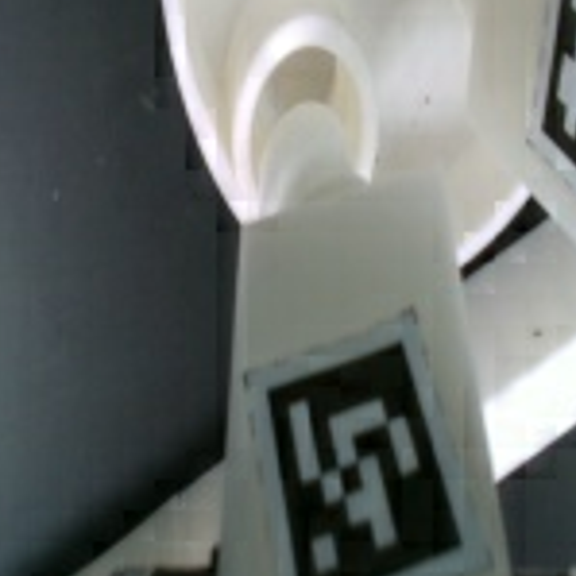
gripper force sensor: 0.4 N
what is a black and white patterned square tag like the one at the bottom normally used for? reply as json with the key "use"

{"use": "letting a camera identify and track the position of whatever it's stuck to"}

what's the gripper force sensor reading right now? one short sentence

the gripper force sensor reads 0.4 N.

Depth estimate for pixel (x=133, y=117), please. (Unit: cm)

~15.6 centimeters

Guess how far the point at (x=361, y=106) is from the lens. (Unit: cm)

~13.4 centimeters

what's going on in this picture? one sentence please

it's a blurry close-up of white parts with black and white square-patterned markers stuck on them, next to a rounded white piece with a ring in it, against a dark surface.

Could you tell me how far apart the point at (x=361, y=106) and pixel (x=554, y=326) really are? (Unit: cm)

~7.6 centimeters

